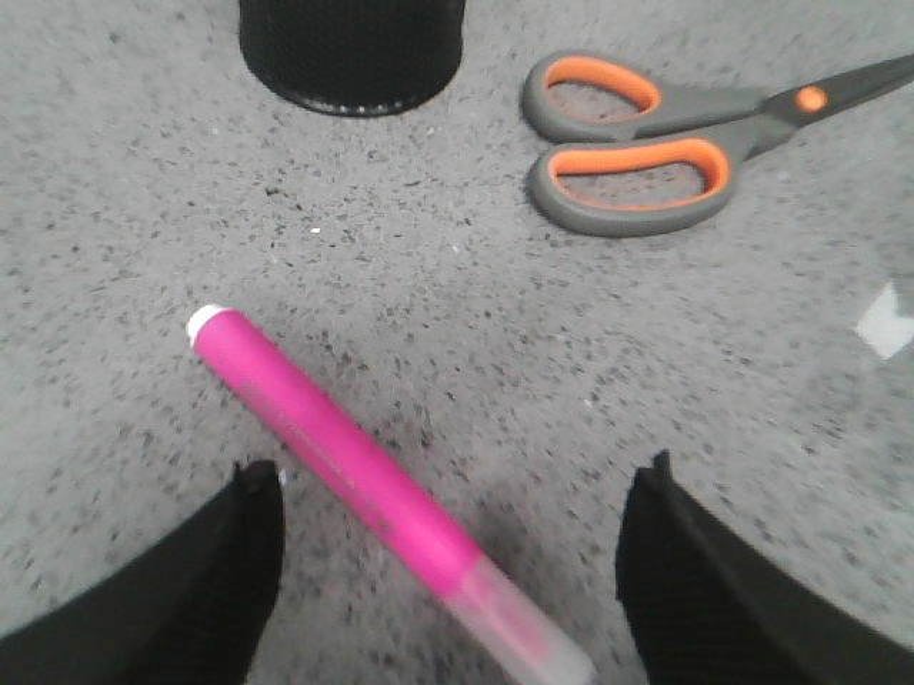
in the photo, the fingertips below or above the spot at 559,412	below
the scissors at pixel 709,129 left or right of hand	right
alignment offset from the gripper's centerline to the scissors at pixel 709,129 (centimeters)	right: 9.0, up: 4.6
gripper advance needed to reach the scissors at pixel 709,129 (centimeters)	15.5
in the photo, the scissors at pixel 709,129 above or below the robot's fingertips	above
